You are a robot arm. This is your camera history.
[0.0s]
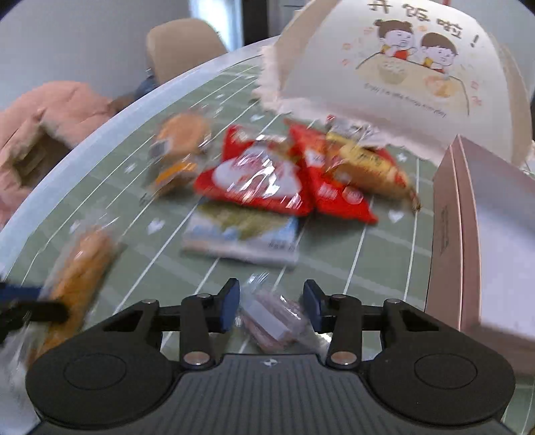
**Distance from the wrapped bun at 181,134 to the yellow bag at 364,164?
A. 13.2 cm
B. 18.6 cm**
B

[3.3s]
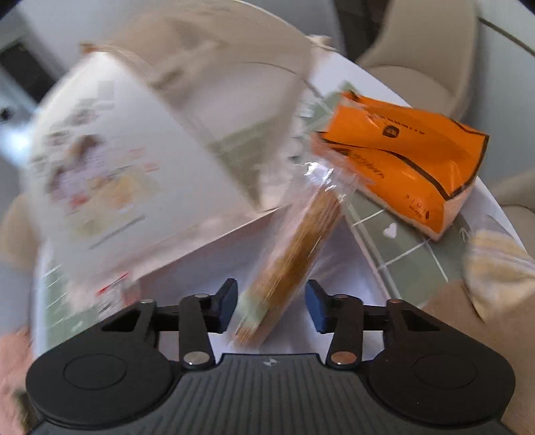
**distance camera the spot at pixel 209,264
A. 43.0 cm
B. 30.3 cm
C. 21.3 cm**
C

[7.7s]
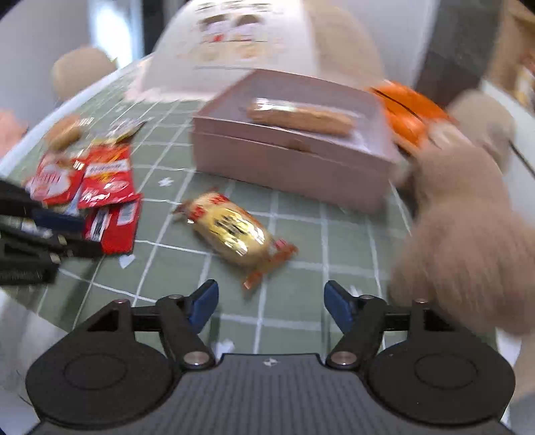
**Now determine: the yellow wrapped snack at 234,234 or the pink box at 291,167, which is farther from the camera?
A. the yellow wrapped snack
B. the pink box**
B

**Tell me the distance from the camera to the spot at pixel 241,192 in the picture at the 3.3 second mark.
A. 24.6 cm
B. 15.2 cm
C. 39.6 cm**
A

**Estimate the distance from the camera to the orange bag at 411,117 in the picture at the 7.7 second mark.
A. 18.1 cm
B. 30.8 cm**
B

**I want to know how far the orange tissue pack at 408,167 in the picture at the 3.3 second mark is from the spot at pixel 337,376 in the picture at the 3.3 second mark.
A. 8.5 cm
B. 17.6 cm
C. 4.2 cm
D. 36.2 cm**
B

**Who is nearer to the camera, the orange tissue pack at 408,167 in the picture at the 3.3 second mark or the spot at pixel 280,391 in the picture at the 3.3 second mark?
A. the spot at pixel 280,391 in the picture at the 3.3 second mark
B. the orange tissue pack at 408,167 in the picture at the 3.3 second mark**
A

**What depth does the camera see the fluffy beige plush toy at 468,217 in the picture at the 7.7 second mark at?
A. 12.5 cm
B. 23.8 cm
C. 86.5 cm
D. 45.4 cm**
A

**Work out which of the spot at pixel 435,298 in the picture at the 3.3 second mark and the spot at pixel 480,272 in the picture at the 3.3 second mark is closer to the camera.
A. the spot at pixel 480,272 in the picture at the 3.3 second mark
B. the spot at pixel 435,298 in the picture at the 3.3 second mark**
A

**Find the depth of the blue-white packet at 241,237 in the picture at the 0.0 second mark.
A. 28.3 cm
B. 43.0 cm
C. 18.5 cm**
C

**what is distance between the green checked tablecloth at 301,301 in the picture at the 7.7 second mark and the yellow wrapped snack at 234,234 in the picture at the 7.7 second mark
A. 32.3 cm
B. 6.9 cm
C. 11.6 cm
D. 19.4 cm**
B

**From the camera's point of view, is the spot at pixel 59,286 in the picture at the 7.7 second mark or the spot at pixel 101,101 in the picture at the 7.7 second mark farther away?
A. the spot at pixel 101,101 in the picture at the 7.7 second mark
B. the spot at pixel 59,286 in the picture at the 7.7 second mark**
A

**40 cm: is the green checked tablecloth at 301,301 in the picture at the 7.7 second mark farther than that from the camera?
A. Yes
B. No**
B

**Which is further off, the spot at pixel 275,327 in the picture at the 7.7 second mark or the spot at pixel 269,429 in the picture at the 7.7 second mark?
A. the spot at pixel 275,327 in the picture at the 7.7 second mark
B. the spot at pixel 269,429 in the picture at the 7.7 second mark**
A

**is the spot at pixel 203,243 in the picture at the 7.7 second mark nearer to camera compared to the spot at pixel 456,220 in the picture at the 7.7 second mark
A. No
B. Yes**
A

